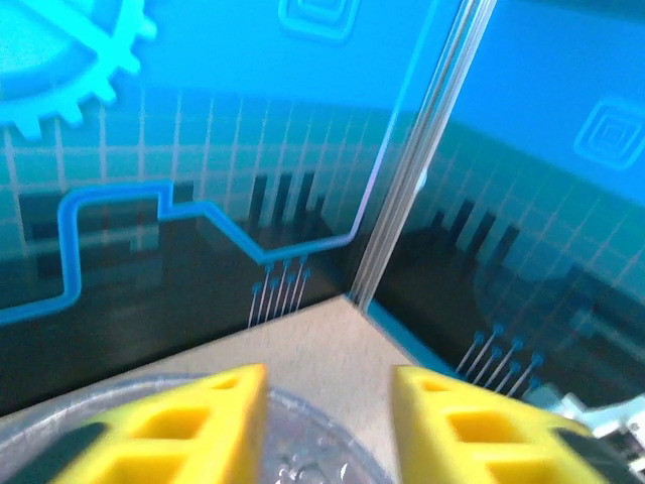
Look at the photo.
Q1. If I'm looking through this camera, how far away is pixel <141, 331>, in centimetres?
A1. 54.8 centimetres

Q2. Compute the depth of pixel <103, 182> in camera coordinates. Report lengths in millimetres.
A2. 407 millimetres

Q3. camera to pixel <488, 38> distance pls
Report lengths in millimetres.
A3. 599 millimetres

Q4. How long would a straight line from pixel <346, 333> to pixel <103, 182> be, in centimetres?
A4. 50.2 centimetres

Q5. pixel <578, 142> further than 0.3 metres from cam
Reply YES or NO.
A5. YES

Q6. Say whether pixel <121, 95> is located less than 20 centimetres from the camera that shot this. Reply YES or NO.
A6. NO

